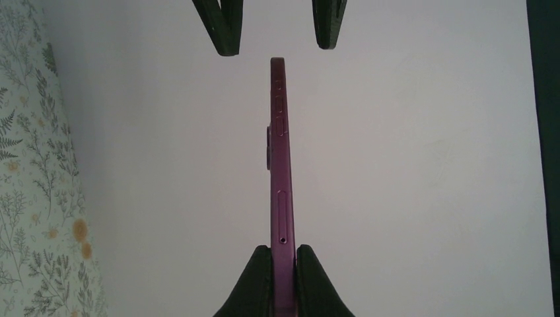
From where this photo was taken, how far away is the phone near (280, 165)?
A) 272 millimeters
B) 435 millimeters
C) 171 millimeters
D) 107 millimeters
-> D
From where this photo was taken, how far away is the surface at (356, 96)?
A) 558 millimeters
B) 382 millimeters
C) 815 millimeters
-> A
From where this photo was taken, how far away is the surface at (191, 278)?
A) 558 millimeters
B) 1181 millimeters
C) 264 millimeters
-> A
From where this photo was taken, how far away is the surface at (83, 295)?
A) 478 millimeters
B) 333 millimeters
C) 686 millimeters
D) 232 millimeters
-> A
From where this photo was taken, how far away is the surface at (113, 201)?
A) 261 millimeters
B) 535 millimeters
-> B
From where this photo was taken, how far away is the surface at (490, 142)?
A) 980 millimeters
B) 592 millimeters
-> B
